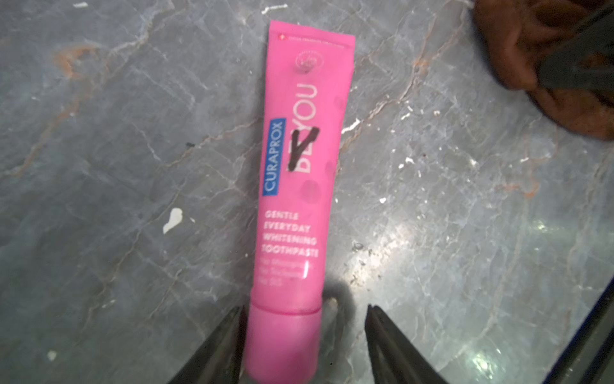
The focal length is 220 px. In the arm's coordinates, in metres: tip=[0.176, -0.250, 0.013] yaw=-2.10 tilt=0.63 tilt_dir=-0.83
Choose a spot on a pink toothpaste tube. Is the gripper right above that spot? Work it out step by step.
Pink toothpaste tube: at (299, 166)
Going straight down, the gripper lands at: (305, 315)
Offset right in the picture: about -0.006 m
Offset up in the picture: about 0.057 m
Picture right, in the arm's axes = (cos(yaw), sin(yaw)) = (cos(-2.10), sin(-2.10)) = (-0.505, -0.863)
Picture up, in the arm's axes = (-sin(yaw), cos(yaw)) = (0.863, -0.505)
Move = offset right * picture right + offset up * picture up = -0.006 * (-0.505, -0.863) + 0.057 * (0.863, -0.505) = (0.052, -0.024) m
Goal = tip + move = (0.176, -0.250) + (0.052, -0.024) = (0.228, -0.274) m
Length of the move = sqrt(0.052^2 + (-0.024)^2) = 0.057 m
Lined up (within 0.02 m)? 0.057 >= 0.02, so no
